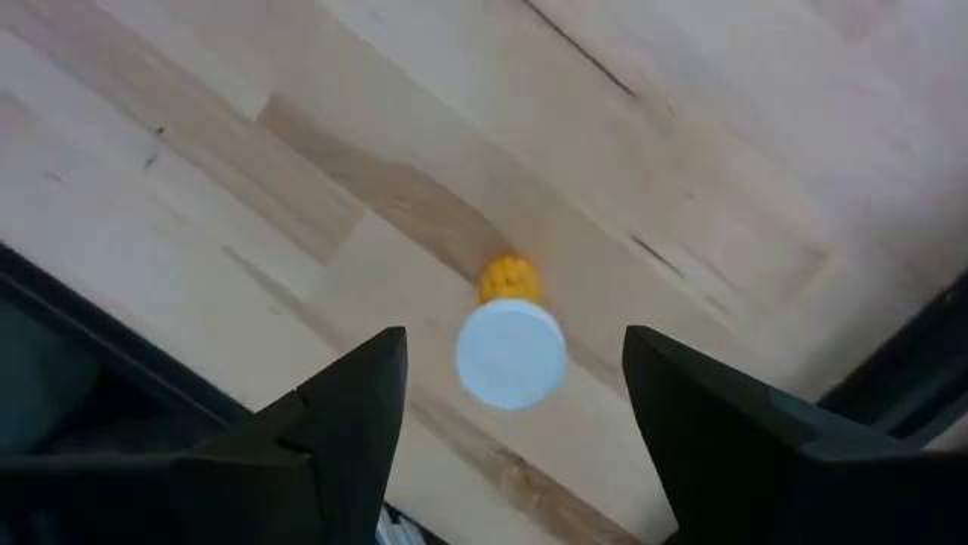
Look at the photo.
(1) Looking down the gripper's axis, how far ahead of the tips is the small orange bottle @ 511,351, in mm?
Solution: 13 mm forward.
